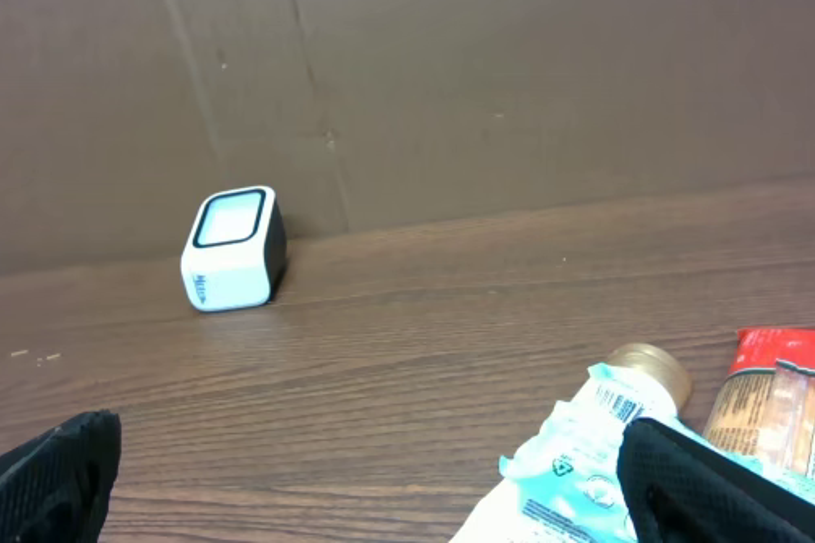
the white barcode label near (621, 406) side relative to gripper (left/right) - Right
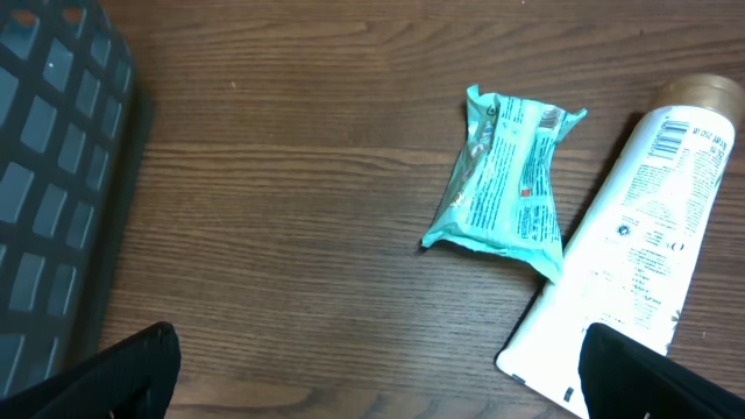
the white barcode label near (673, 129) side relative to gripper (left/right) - Right
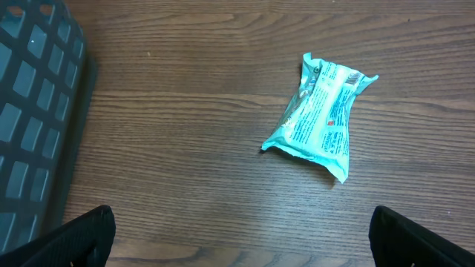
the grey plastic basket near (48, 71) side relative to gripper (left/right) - Left
